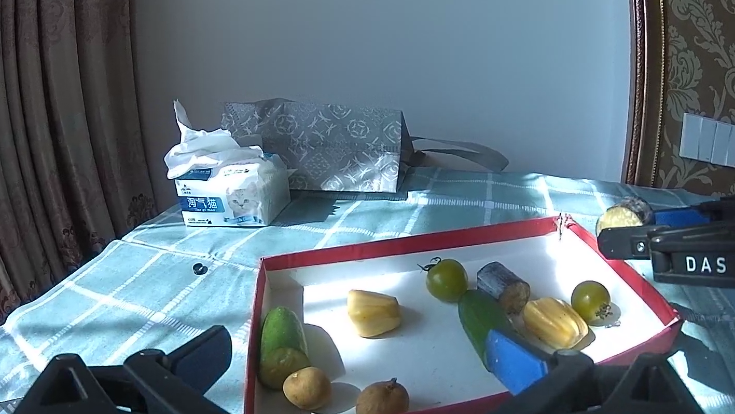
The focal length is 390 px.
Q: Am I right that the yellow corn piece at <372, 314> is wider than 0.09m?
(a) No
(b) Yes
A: (a) No
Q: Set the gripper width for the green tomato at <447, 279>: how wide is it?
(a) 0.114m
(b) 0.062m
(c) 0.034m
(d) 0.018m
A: (c) 0.034m
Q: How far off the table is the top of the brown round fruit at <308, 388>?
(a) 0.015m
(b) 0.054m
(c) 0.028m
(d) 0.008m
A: (c) 0.028m
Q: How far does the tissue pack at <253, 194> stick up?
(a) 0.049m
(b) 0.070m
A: (b) 0.070m
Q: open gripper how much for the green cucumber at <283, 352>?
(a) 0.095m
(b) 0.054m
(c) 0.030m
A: (c) 0.030m
